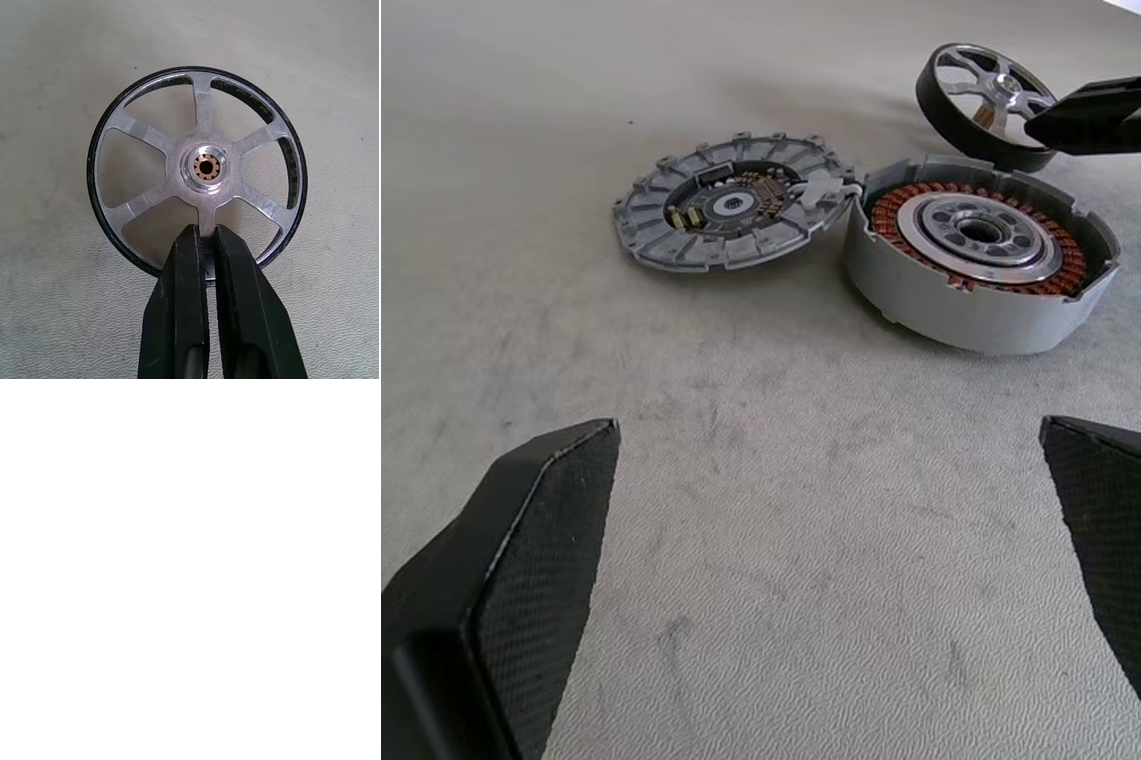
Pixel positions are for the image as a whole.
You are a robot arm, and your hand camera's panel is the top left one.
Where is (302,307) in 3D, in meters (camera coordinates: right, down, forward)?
(0.044, 0.046, 0.124)

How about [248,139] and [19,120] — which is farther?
[19,120]

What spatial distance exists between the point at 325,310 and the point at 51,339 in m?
0.103

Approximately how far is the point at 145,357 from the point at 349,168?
5.77 inches

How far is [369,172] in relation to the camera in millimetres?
169

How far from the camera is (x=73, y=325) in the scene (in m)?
0.104

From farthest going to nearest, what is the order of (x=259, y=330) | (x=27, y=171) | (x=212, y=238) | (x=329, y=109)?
(x=329, y=109)
(x=27, y=171)
(x=212, y=238)
(x=259, y=330)

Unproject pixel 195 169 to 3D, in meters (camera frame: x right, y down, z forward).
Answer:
(0.002, -0.006, 0.099)

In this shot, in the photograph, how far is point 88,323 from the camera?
106 mm

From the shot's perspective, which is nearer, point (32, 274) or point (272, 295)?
point (272, 295)

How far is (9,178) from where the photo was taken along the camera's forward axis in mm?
120

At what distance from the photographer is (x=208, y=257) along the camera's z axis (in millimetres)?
96

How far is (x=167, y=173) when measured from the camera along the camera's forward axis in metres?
0.098

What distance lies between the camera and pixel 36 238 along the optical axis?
0.114 metres

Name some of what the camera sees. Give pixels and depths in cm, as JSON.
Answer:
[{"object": "rotor", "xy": [197, 170], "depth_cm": 9.9}]

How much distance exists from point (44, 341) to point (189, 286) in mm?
62

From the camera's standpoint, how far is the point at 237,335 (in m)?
0.065

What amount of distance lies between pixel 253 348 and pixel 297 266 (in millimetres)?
75
